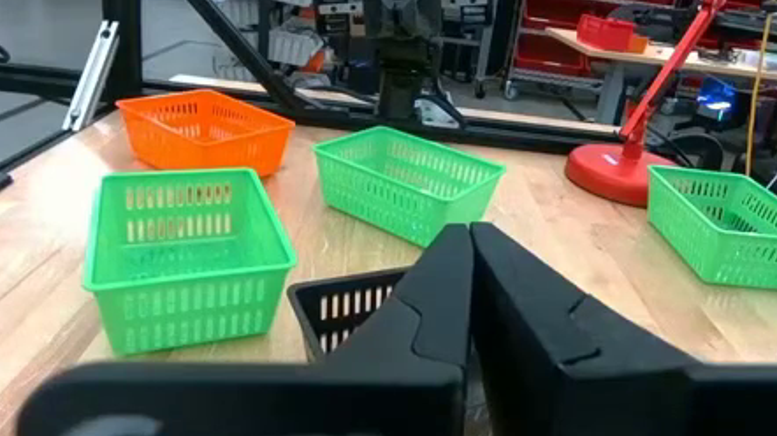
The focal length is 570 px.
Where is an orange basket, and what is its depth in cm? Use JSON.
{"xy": [167, 132], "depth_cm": 51.3}
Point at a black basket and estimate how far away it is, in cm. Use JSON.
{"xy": [334, 303], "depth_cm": 32.1}
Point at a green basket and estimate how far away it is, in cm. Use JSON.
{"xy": [190, 255], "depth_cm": 41.8}
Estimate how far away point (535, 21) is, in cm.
352.4
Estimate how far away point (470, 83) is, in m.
3.785
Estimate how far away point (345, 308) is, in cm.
32.5
